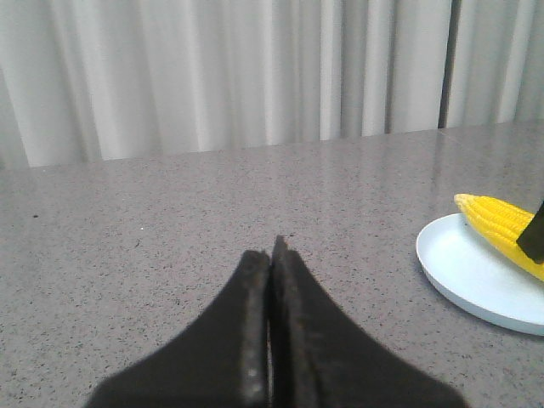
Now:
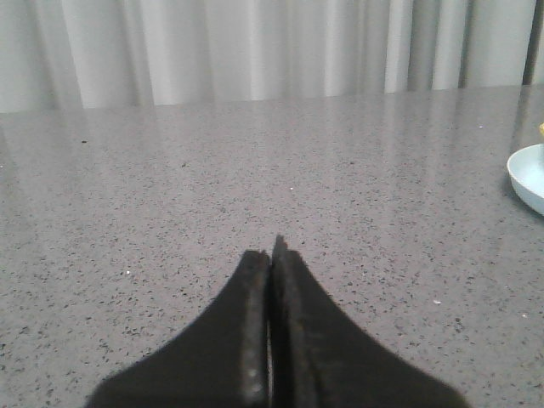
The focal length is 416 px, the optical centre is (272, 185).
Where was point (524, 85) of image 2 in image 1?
[440, 129]
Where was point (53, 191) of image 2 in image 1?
[14, 283]
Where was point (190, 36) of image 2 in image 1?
[136, 95]
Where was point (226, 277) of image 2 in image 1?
hidden
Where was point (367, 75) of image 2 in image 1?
[304, 124]
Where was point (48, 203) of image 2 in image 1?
[11, 299]
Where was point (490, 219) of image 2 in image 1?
[400, 298]
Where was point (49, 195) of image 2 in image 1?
[11, 289]
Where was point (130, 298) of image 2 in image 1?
out of view
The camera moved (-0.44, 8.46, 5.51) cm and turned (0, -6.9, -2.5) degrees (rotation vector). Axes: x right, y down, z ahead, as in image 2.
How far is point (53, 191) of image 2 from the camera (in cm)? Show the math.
Match in image 1: (14, 283)
Lens distortion: small
Without the rotation = (14, 283) rotated by (0, 6.9, 2.5) degrees = (75, 267)
Parallax in y = 267 - 191 = 76 px
Pixels from centre = 267 - 185 = 82 px
Depth = (focal length * move down - pixels from centre * move ahead) / parallax = (416 * 8.46 - 82 * 5.51) / 76 = (3519.36 - 451.82) / 76 = 3067.54 / 76 = 40.4 cm
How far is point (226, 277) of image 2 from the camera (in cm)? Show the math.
Match in image 1: hidden, so can't triangulate
Depth ~ 26.6 cm
